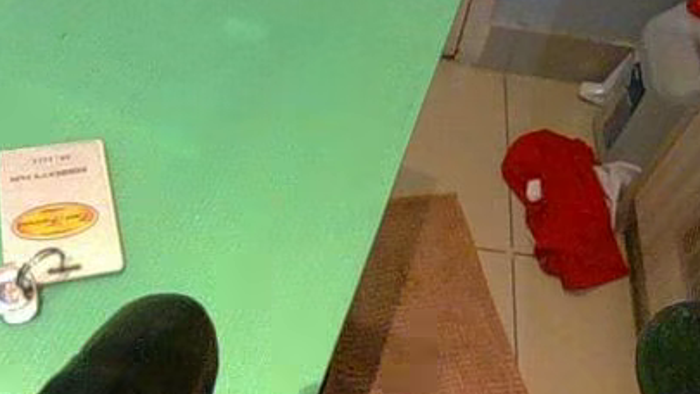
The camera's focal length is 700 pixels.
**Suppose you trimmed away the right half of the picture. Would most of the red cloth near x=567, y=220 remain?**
No

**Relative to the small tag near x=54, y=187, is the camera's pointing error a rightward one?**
Yes

